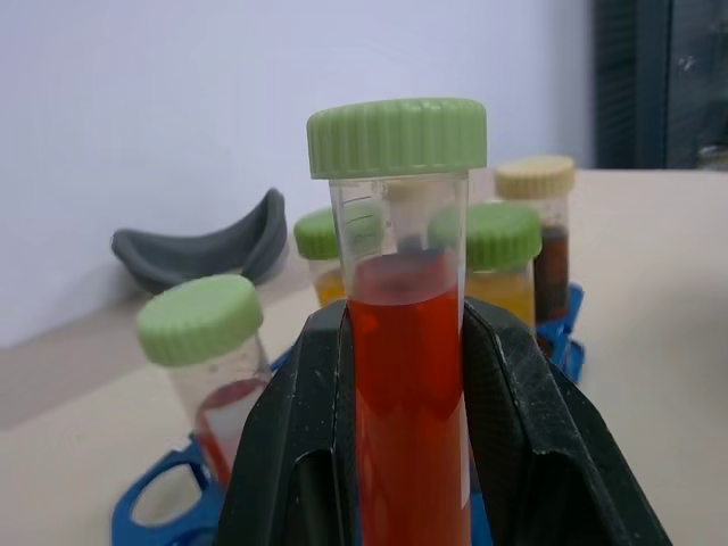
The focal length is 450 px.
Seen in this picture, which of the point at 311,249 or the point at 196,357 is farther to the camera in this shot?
the point at 311,249

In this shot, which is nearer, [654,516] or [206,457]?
[654,516]

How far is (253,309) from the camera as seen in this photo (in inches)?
5.71

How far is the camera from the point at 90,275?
48.1 cm

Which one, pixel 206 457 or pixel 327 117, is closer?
pixel 327 117

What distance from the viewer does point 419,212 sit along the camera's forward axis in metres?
0.08

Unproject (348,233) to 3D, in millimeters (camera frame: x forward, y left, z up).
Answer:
(83, 3, 7)

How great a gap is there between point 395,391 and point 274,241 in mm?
423

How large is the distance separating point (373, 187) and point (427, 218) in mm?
11

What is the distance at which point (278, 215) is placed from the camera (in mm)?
511

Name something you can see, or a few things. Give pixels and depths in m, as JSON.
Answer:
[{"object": "red tube", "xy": [407, 375], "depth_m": 0.084}]

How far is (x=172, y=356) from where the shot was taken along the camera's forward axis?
13.3 centimetres

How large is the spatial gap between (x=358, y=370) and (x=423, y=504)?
0.03 m

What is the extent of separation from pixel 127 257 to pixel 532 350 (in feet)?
1.55

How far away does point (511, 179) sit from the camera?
0.20 m

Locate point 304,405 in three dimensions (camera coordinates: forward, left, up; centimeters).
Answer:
(6.3, 0.8, -1.9)

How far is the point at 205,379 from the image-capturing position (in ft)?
0.46

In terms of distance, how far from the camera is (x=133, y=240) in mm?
477
